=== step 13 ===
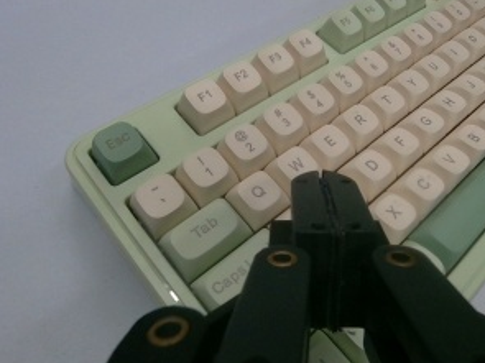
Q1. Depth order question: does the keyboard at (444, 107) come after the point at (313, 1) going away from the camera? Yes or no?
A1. No

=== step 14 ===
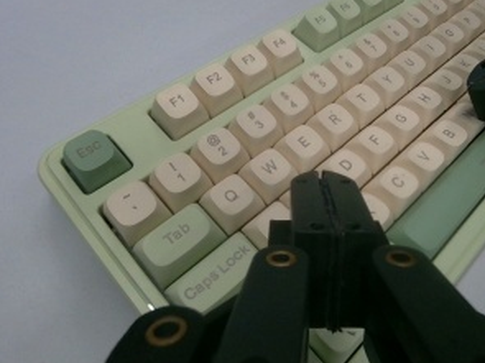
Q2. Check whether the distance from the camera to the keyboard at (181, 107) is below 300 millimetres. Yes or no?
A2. Yes

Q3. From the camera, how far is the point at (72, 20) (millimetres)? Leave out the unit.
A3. 240

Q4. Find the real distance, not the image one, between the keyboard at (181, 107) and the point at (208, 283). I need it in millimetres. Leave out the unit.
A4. 70

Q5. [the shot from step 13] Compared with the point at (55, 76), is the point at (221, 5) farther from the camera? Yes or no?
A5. Yes

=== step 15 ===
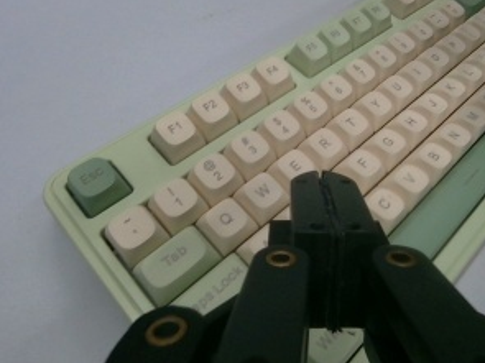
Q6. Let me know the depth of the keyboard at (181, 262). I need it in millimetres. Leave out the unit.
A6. 130

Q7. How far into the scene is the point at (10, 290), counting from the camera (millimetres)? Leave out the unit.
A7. 161

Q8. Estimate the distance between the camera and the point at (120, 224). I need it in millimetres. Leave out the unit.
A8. 135

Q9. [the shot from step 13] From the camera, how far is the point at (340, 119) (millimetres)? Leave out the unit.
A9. 149

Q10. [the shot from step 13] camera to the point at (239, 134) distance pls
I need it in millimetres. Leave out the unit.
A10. 139

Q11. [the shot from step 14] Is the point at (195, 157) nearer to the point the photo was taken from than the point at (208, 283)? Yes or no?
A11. No

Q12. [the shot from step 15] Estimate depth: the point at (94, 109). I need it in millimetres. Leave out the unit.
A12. 217

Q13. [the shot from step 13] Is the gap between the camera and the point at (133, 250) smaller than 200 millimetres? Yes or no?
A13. Yes

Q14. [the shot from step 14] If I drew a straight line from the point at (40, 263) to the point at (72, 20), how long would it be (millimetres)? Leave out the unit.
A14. 163

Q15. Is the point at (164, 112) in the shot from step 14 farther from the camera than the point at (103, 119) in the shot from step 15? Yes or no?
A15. No

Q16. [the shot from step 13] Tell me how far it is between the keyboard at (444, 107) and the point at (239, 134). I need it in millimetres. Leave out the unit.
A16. 95

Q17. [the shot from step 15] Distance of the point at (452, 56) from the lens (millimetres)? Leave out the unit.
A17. 193

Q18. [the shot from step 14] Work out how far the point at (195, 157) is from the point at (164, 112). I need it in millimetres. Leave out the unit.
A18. 22

